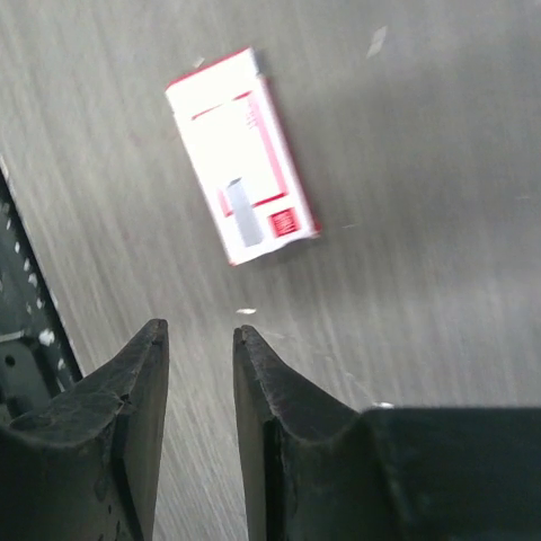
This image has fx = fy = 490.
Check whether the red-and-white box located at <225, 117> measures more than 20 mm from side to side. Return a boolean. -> true
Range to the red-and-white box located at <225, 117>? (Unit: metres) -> It's 0.191 m away.
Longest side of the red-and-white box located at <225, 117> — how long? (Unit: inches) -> My estimate is 3.0 in.
